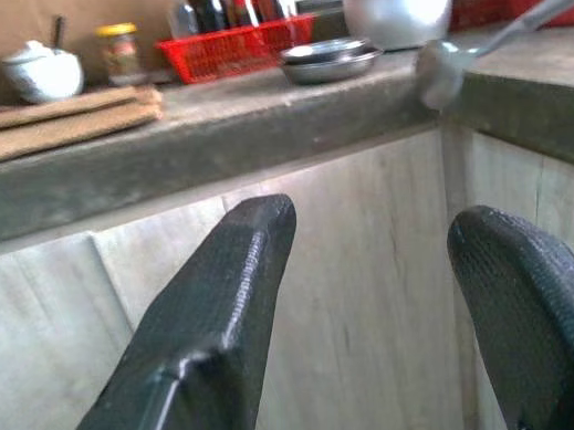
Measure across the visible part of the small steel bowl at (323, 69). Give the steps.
Actual size ~ 12.6 cm
Endpoints: (288, 76), (375, 61)
Size in pixels = sqrt((375 - 288)**2 + (76 - 61)**2) = 88 px
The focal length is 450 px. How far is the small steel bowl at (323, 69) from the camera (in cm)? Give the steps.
Depth = focal length * actual size / size in pixels = 450 * 12.6 / 88 = 64.4 cm
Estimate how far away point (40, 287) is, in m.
0.52
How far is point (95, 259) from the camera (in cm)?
52.8
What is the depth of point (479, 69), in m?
0.56
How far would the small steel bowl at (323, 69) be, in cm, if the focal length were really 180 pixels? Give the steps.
Depth = focal length * actual size / size in pixels = 180 * 12.6 / 88 = 25.8 cm
